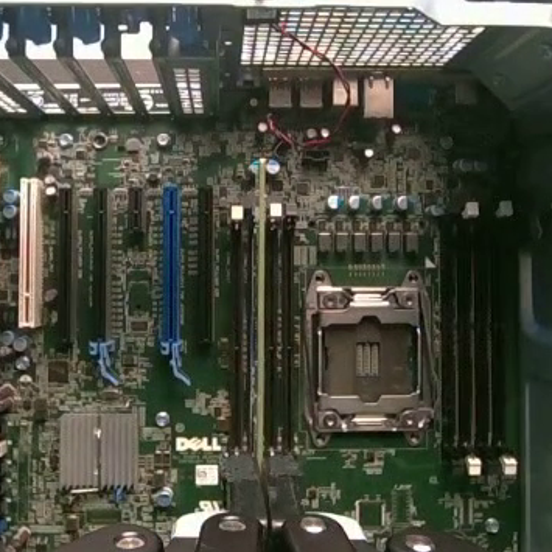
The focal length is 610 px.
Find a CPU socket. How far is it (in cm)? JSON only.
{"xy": [367, 338], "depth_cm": 36.1}
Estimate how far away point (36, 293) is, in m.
0.353
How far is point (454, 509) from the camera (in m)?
0.361
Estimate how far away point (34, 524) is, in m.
0.356
